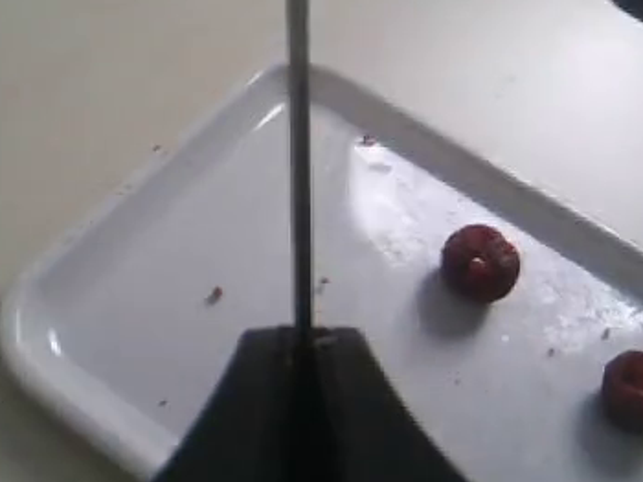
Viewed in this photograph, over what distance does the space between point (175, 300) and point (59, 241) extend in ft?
0.141

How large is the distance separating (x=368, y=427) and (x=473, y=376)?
0.759ft

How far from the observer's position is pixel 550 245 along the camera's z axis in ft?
1.193

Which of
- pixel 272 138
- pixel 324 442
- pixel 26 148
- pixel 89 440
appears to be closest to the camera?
pixel 324 442

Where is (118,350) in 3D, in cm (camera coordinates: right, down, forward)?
(-6.4, 3.4, 28.7)

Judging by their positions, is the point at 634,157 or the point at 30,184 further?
the point at 634,157

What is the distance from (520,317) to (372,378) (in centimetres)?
24.5

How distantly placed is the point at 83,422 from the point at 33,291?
4.7 centimetres

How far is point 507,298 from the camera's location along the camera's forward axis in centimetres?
34.1

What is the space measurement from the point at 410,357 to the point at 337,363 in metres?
0.213

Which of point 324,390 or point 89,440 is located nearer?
point 324,390

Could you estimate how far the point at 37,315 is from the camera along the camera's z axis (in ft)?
0.936

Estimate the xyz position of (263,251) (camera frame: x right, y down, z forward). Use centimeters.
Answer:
(-2.1, 0.4, 32.6)

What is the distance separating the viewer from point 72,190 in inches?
12.75

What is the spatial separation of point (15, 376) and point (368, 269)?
0.418ft

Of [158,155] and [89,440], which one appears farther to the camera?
[158,155]

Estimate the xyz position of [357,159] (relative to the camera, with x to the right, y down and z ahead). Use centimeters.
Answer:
(1.5, -3.3, 36.6)

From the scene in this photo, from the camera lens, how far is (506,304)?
33.9 centimetres

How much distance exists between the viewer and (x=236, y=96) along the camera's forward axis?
36.1 centimetres

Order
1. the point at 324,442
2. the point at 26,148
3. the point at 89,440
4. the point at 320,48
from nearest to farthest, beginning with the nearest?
the point at 324,442 < the point at 89,440 < the point at 26,148 < the point at 320,48

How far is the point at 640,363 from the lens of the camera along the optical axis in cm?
31.6

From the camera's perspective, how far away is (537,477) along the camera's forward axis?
30.0 centimetres

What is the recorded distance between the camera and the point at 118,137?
0.345 m
